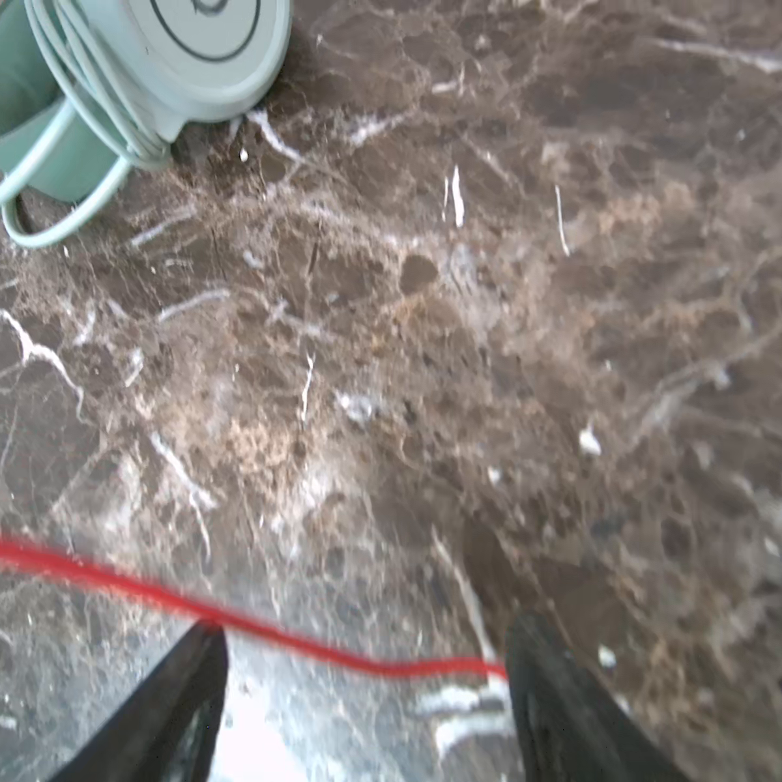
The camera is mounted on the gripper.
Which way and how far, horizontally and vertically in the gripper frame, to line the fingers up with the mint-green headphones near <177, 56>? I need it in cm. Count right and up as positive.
(-8.0, 12.1)
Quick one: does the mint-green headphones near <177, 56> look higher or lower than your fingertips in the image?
higher
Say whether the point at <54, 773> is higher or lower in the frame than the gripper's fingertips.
lower
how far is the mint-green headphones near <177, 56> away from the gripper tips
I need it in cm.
22.4
